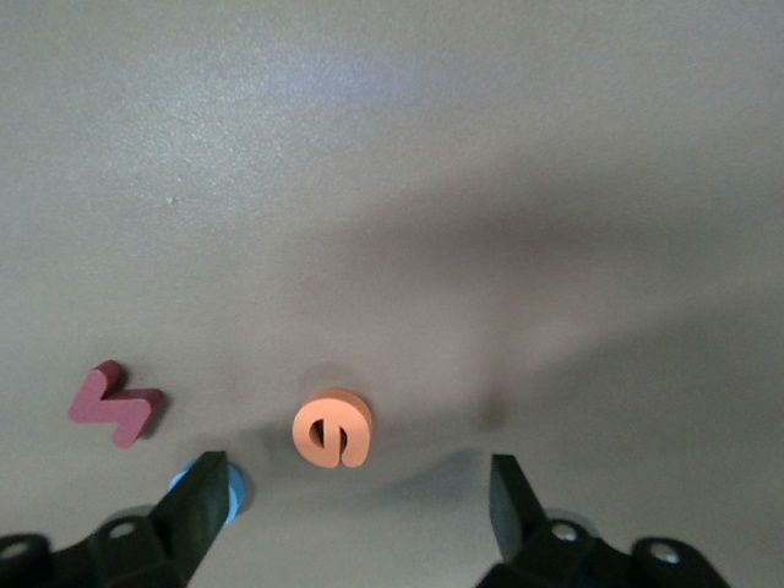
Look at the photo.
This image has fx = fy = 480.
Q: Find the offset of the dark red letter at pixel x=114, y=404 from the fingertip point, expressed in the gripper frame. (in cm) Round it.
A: left: 8 cm, up: 2 cm and back: 0 cm
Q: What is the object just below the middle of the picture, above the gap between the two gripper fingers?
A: It is an orange piece shaped like a lowercase letter e, lying turned on its side.
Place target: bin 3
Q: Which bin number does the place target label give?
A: Bin 3
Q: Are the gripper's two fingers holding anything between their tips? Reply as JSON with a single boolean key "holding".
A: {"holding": false}
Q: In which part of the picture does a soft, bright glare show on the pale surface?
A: The glare shows in the upper left part of the picture.
